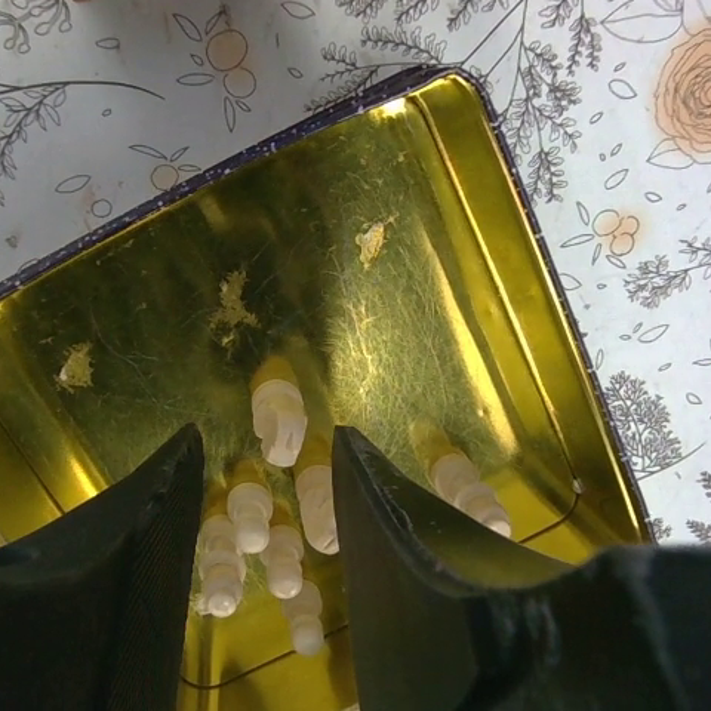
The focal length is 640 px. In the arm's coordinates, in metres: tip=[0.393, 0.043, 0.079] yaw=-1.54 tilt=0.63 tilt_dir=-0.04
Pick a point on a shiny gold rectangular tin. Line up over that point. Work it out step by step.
Shiny gold rectangular tin: at (342, 255)
Going straight down, the gripper lands at: (260, 366)
Gap right in the picture ≈ 0.027 m
Gap up in the picture ≈ 0.036 m
Picture right, in the arm's axes = (cos(yaw), sin(yaw)) = (cos(-1.54), sin(-1.54)) = (0.031, -1.000)
Picture up, in the arm's axes = (-sin(yaw), cos(yaw)) = (1.000, 0.031)
Move = gap right × picture right + gap up × picture up = 0.027 × (0.031, -1.000) + 0.036 × (1.000, 0.031) = (0.037, -0.026) m
Target = tip + move = (0.393, 0.043) + (0.037, -0.026) = (0.430, 0.017) m
Length of the move = √(0.037² + (-0.026)²) = 0.045 m
Lined up already (within 0.02 m)? 0.045 ≥ 0.02, so no
